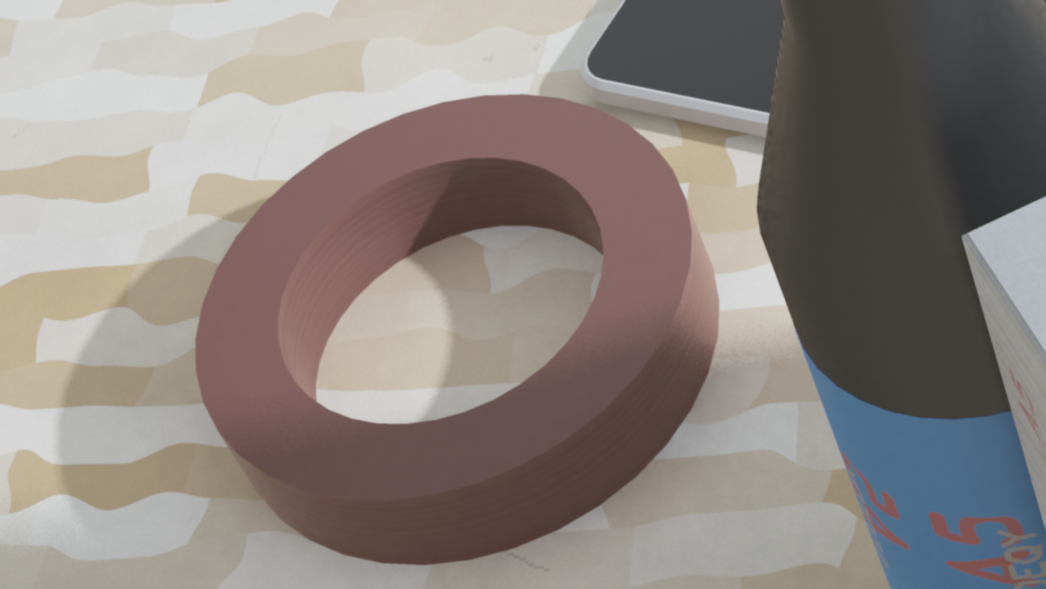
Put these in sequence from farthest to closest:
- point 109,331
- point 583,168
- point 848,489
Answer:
1. point 109,331
2. point 583,168
3. point 848,489

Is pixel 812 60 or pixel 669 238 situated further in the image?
pixel 669 238

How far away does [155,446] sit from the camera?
0.625 metres

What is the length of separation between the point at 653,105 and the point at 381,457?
12.3cm

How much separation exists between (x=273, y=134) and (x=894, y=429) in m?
0.294

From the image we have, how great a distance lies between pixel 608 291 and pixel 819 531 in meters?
0.070

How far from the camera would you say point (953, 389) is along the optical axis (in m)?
0.409

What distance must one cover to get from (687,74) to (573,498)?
0.121m

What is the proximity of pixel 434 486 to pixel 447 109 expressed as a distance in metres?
0.111

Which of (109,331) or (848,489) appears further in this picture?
(109,331)

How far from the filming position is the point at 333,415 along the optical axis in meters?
0.581

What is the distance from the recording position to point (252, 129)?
2.252ft

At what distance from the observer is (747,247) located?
60.8 cm

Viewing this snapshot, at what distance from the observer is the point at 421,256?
2.094 ft

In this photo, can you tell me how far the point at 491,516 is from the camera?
0.565 meters

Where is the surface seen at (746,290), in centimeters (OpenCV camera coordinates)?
(5.0, -0.1, 60.0)

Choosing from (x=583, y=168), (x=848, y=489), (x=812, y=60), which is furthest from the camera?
(x=583, y=168)

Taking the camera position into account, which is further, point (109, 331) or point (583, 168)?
point (109, 331)

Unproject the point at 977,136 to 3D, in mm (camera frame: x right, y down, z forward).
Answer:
(65, -22, 383)

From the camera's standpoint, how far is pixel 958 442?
1.373 feet

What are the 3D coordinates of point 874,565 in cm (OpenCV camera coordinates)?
(7.1, 5.4, 54.2)

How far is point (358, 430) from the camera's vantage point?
576mm

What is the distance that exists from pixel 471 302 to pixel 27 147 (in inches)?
5.98
